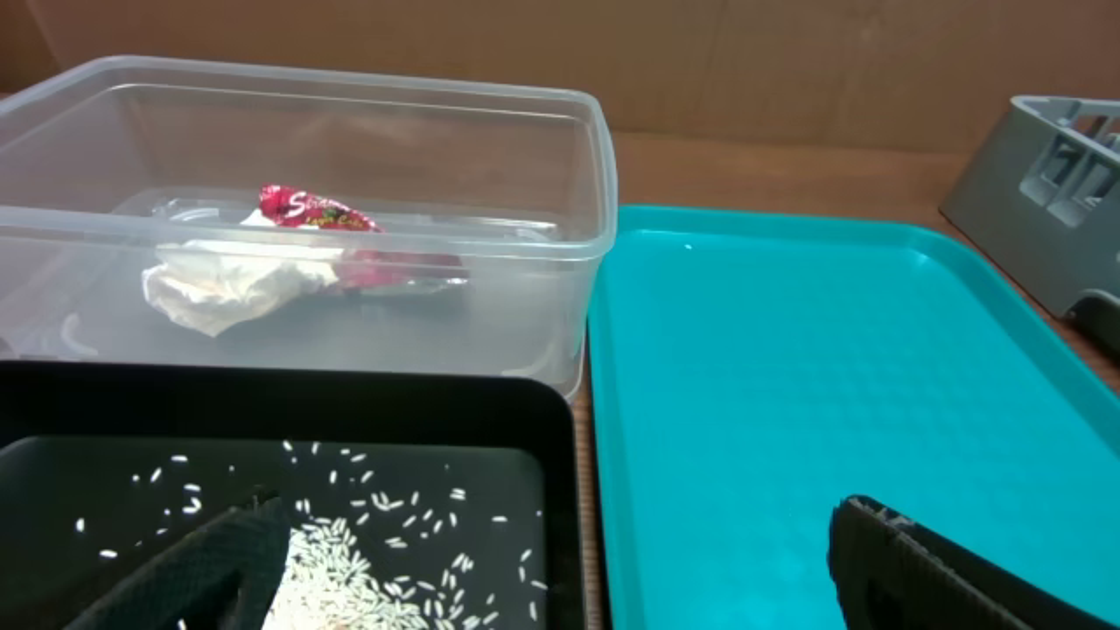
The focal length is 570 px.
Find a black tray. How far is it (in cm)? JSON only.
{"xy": [476, 431], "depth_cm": 27.0}
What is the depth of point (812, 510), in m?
0.266
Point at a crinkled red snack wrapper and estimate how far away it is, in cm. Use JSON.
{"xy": [375, 273], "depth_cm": 24.7}
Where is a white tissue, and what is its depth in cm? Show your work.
Pixel: (219, 282)
Endpoints: (142, 283), (313, 293)
Size in pixels = √((313 − 142)² + (293 − 283)²) = 171 px
Physical size ≈ 8.2 cm
Distance from the camera = focal length × physical size ÷ size in pixels = 570 × 8.2 ÷ 171 = 27.3 cm
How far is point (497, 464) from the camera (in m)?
0.269
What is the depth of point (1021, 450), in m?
0.305
